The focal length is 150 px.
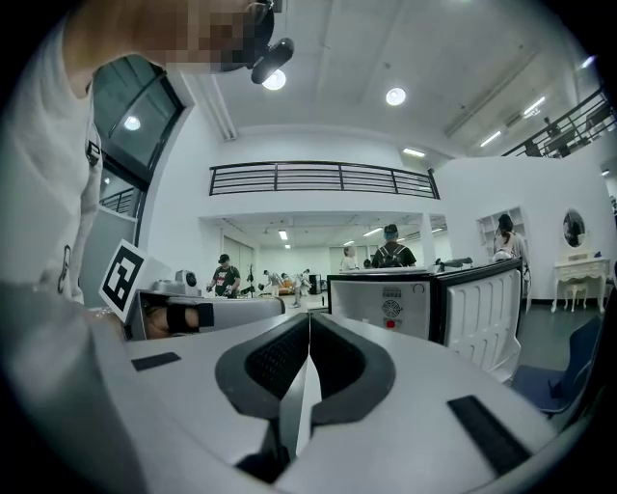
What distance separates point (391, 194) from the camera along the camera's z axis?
310.7cm

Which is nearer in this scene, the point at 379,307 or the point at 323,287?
the point at 379,307

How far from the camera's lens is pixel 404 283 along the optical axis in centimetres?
38.7

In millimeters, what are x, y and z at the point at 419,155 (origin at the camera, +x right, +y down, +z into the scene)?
(4146, -3318, 4268)

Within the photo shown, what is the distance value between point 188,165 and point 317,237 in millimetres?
4514

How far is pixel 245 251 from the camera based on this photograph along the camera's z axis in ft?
19.16

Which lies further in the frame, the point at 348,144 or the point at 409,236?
the point at 409,236

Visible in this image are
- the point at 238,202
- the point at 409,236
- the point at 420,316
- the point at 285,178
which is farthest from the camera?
the point at 409,236

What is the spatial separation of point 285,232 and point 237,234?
2.01m

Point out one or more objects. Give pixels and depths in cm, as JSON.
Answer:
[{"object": "fridge", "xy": [386, 310], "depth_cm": 59.5}]

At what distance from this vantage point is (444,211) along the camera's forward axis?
3.24 m

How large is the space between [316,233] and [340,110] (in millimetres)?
3890

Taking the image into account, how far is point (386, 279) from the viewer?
0.43 metres

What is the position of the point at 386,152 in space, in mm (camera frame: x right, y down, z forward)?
(2228, -2658, 3607)

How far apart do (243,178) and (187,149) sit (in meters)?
1.35

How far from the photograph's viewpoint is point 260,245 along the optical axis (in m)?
6.12

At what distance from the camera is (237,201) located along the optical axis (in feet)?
9.15

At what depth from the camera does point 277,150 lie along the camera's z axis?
129.31 inches
